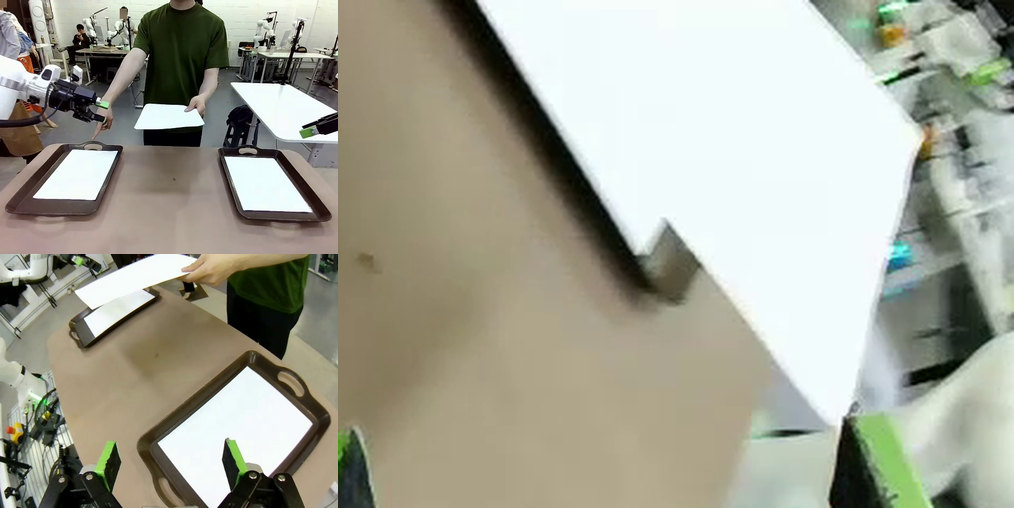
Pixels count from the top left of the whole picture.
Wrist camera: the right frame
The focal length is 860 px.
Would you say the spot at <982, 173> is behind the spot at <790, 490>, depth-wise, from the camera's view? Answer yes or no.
yes
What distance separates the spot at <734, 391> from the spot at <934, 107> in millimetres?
2242 millimetres
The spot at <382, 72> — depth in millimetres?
521 millimetres
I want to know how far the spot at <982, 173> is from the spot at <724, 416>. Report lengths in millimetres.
2219 millimetres
